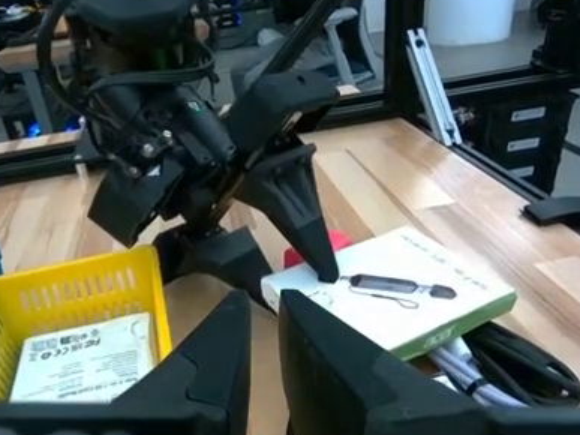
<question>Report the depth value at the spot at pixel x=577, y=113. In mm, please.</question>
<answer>Roughly 2839 mm from the viewpoint.</answer>
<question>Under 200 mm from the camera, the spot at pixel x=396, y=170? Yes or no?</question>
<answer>no</answer>
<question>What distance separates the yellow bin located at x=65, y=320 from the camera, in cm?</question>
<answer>29.9 cm or so.</answer>
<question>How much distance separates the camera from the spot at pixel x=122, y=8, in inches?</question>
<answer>Looks like 9.7 in.</answer>
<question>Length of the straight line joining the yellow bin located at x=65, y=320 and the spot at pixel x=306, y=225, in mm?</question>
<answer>About 167 mm.</answer>
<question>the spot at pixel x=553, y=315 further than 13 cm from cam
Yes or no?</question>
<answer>yes</answer>
